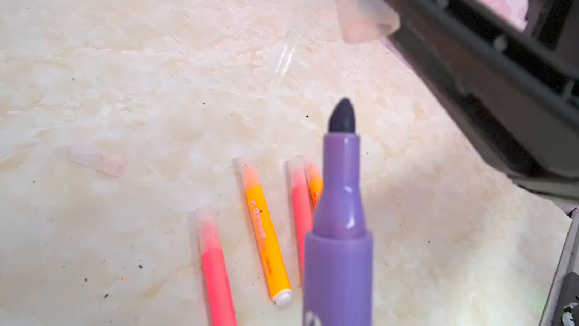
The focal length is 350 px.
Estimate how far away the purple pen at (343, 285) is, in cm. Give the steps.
True span ≈ 1.3 cm
Opposite edges: (304, 285), (372, 285)
Span in the image = 372 − 304 = 68 px
Distance from the camera = focal length × true span / span in the image = 350 × 1.3 / 68 = 6.7 cm
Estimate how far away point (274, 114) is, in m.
0.411
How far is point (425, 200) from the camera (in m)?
0.435
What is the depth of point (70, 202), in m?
0.241
